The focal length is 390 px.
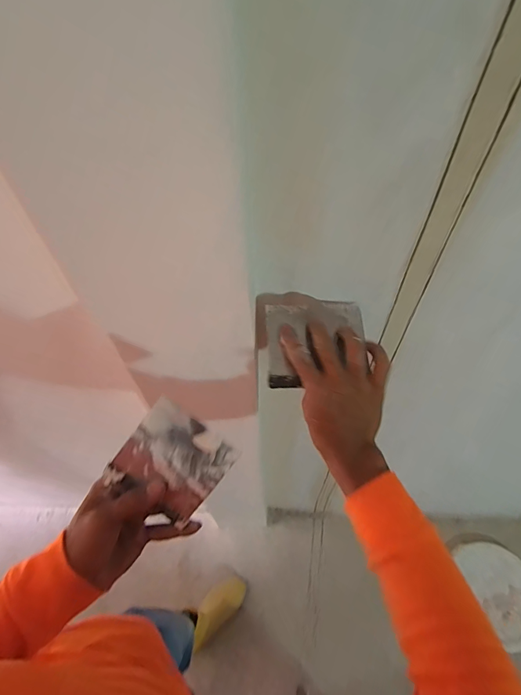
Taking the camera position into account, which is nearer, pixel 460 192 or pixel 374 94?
pixel 374 94

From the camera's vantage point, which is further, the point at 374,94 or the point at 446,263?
the point at 446,263

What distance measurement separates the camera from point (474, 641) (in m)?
0.333

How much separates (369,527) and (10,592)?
0.342m

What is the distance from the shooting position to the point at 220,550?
1.354 metres

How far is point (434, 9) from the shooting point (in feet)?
0.837

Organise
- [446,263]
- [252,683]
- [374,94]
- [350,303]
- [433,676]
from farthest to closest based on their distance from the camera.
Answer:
[252,683] > [350,303] > [446,263] > [433,676] > [374,94]

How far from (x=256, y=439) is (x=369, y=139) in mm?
1192

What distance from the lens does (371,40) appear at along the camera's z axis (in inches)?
10.63

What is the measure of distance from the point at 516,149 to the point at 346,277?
19.1cm

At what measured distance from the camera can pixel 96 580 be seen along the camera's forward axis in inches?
15.13

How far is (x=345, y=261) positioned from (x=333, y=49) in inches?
7.87

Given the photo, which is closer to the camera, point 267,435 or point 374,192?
point 374,192

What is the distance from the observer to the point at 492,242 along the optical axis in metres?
0.412

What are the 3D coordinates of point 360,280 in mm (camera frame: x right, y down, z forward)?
(116, -78, 458)

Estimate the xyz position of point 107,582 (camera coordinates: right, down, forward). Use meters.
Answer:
(-0.152, 0.234, 0.393)

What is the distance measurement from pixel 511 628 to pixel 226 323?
4.583 feet

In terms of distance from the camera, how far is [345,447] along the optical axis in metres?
0.419

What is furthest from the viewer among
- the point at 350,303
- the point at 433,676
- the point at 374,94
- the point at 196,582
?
the point at 196,582

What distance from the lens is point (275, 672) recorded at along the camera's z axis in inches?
46.23

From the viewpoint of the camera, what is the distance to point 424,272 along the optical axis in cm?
44.6

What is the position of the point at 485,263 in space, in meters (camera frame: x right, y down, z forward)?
(0.248, -0.092, 0.434)

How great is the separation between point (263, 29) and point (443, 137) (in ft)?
0.535
